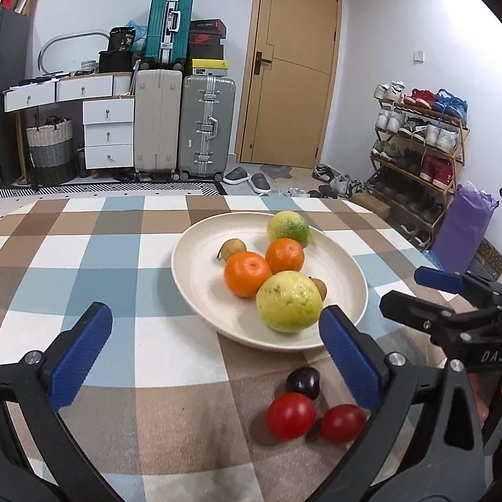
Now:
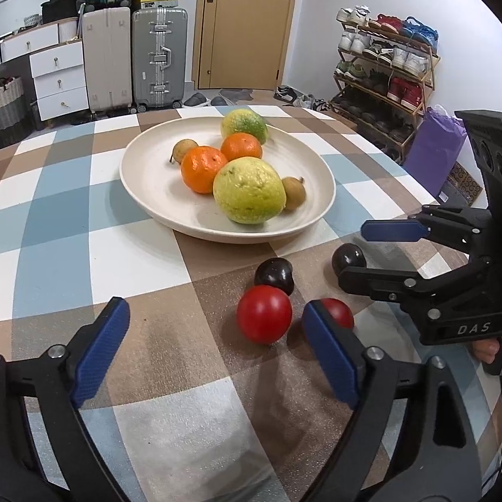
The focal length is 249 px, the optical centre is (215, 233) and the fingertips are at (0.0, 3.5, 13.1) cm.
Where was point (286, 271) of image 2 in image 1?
[314, 379]
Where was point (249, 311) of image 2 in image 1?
[278, 414]
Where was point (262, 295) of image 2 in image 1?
[291, 402]
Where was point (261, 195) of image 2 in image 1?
[304, 311]
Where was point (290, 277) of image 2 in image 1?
[317, 385]
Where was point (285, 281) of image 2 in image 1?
[313, 389]
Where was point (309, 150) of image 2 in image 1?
[346, 255]
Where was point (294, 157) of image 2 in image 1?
[332, 262]
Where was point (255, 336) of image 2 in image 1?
[280, 435]
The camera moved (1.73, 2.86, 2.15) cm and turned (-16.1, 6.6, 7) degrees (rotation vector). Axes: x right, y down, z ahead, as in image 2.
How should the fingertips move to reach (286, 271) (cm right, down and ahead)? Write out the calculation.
In image 1: (314, 379)
Lens distortion: too large to triangulate
Estimated depth ~ 15.9 cm
Right of the camera ~ 4.7 cm
Down from the camera ~ 2.5 cm
From the fingertips = (right, down, depth) - fingertips = (4.7, 2.5, 15.9) - (0.0, 3.5, 13.1) = (4.7, -1.0, 2.8) cm
Between the fingers? no
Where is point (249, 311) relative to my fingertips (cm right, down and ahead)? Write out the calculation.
In image 1: (278, 414)
Lens distortion: too large to triangulate
Estimated depth ~ 13.4 cm
Right of the camera ~ 1.9 cm
Down from the camera ~ 4.4 cm
From the fingertips = (right, down, depth) - fingertips = (1.9, 4.4, 13.4) - (0.0, 3.5, 13.1) = (1.9, 0.9, 0.3) cm
Between the fingers? yes
